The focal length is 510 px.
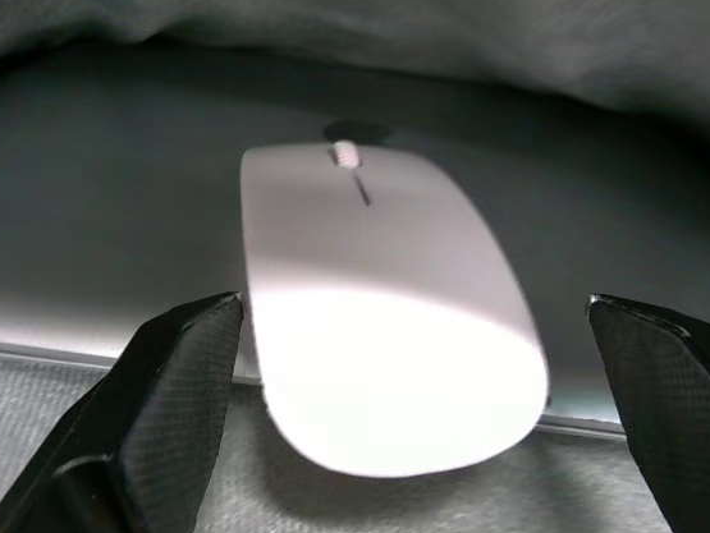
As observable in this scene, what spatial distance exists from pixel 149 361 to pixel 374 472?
0.129ft

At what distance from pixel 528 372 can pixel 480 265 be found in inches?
1.14

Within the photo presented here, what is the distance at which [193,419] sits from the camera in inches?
2.97

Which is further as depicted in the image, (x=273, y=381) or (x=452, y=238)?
(x=452, y=238)

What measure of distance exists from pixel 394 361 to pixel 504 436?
2.4 centimetres

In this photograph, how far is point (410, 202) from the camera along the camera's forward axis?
0.132m

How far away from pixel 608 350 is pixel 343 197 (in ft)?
0.229

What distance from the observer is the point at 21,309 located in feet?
0.350

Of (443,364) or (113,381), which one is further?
(443,364)

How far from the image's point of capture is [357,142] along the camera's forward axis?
0.166m

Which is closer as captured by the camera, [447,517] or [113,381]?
[113,381]

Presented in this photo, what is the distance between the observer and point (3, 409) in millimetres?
97

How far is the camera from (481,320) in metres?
0.102

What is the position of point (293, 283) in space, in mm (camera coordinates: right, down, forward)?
(-12, 3, 102)

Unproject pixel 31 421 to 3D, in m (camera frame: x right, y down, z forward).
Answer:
(-0.061, 0.029, 0.096)

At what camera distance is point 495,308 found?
10.6cm

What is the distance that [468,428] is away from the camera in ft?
0.292

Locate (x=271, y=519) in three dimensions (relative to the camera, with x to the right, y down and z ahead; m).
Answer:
(-0.015, 0.047, 0.095)

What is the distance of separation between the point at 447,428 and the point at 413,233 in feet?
0.161

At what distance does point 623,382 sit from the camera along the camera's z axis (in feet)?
0.288

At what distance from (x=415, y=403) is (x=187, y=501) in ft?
0.127
